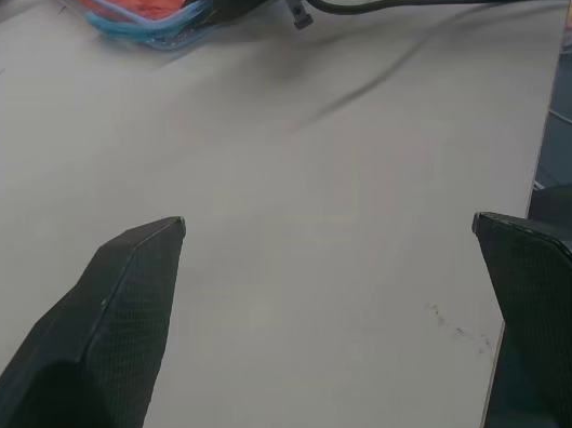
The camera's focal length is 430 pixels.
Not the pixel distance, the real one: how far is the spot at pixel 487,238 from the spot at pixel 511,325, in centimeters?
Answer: About 2.1 centimeters
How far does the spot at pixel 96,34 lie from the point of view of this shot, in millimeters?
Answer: About 338 millimeters
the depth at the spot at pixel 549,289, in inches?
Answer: About 2.9 inches
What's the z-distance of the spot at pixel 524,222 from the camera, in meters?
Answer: About 0.090 meters
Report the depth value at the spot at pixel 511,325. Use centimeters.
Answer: About 8.7 centimeters
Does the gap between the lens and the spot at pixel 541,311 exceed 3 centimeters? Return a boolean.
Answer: True
